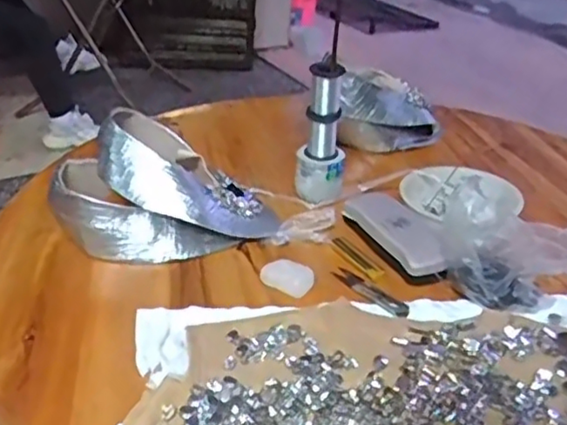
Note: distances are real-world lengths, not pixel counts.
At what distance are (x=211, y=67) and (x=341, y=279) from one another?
2299 mm

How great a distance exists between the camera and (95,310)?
0.628 metres

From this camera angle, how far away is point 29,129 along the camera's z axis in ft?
7.349

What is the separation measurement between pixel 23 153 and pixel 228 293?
1.744 metres

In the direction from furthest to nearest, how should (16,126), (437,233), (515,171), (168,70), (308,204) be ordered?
(168,70)
(16,126)
(515,171)
(308,204)
(437,233)

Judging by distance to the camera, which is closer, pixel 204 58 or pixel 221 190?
pixel 221 190

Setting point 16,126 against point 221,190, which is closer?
point 221,190

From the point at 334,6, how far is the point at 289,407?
2474 millimetres

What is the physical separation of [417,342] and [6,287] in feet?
1.315

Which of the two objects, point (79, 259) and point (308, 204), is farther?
point (308, 204)

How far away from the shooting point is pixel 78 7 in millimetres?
2176

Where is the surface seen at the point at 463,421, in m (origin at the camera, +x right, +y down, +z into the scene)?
(0.147, 0.171, 0.522)

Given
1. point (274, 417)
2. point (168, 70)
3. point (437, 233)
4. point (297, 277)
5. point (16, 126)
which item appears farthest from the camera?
point (168, 70)

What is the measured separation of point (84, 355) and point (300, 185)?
361mm

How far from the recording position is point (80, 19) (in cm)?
218.6

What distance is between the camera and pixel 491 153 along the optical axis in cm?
98.7

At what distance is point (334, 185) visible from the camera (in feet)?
2.688

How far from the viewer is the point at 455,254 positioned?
668 millimetres

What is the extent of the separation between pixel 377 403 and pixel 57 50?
210.1 centimetres

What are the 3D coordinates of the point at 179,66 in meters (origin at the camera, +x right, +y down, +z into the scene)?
(-0.446, -0.628, 2.775)

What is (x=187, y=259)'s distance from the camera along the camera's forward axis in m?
0.704

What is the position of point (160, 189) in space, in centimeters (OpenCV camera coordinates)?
(-13.5, -2.5, 71.2)

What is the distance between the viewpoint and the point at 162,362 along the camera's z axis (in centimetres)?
55.0
